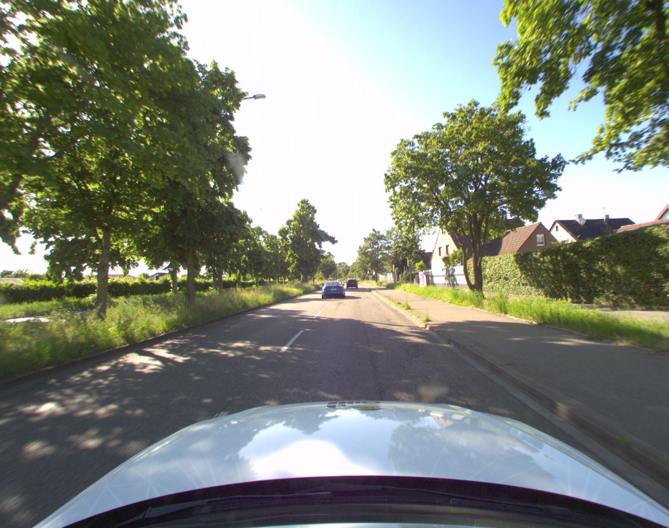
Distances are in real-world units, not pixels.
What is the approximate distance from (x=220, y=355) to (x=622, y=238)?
12.0m

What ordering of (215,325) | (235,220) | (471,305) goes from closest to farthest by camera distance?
(215,325), (471,305), (235,220)

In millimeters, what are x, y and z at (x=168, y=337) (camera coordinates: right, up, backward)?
(-4707, -2075, -9552)

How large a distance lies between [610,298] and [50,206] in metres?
17.4

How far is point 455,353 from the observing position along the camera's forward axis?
6.41 meters

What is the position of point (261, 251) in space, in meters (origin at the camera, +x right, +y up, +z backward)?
(-14.08, 2.25, -65.14)

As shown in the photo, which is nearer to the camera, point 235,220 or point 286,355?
point 286,355

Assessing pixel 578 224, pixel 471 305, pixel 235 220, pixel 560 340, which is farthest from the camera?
pixel 578 224

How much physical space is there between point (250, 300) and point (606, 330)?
16.4 m

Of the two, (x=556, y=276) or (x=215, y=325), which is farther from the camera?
(x=556, y=276)

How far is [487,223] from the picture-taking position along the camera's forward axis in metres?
14.8

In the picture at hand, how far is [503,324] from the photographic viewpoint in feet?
27.8

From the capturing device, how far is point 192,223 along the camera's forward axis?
44.3 feet

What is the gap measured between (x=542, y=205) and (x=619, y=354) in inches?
417

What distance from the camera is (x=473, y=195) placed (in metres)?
13.0

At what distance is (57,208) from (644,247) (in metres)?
16.5

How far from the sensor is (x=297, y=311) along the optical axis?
16.1m

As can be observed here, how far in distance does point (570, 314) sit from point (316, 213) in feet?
165

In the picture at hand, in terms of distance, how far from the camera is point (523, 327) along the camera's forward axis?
7.74m

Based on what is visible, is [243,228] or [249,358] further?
[243,228]

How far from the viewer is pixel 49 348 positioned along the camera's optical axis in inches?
241

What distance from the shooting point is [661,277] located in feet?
28.6

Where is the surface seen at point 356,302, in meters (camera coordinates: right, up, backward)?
(1.44, -2.44, -20.82)
